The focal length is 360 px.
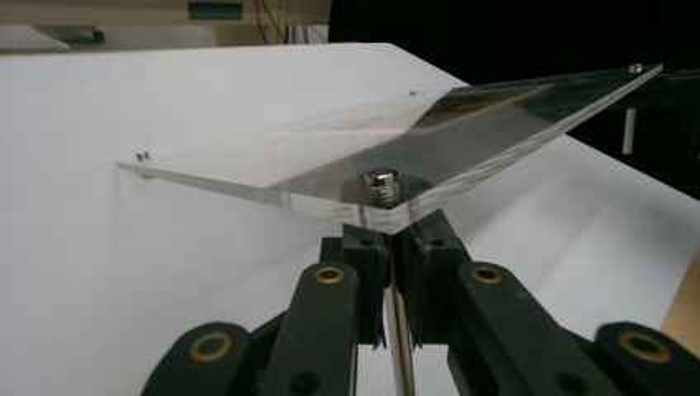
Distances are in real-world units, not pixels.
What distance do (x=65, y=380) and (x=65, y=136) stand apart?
7.46 inches

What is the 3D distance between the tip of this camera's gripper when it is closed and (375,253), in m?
0.035

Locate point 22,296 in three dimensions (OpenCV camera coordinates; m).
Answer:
(-0.151, 0.045, 0.164)

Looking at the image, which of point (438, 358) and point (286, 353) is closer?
point (286, 353)

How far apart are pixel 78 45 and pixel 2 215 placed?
1924mm

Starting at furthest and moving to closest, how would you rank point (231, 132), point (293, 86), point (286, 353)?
point (293, 86)
point (231, 132)
point (286, 353)

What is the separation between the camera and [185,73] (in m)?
0.373

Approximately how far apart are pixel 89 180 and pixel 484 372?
25.6 cm

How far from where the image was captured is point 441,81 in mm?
516

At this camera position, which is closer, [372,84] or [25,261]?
[25,261]

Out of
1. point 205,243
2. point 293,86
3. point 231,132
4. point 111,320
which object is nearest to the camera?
point 111,320

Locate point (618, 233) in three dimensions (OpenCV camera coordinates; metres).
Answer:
(0.228, 0.030, 0.303)

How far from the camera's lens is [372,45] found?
0.586 meters

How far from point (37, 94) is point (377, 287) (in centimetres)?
35.2

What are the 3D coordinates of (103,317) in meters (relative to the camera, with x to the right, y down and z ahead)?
(-0.114, 0.055, 0.164)

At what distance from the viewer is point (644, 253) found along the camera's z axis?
0.944 feet

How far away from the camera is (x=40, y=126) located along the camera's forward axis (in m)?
0.260

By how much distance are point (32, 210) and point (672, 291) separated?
424mm

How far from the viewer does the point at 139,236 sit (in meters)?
0.202

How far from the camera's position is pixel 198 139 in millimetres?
287

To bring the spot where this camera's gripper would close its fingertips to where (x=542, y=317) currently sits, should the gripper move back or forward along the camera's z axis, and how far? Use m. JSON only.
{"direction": "back", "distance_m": 0.056}

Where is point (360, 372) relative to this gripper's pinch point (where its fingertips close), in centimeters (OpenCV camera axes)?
(-0.5, 7.4, 5.3)

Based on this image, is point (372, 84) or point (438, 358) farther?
point (372, 84)

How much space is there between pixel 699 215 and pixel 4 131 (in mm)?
607

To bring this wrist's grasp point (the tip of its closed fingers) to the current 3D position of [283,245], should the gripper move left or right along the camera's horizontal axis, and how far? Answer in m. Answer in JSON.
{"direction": "left", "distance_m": 0.050}

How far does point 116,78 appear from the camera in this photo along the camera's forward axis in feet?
1.102

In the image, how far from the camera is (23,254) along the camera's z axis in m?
0.180
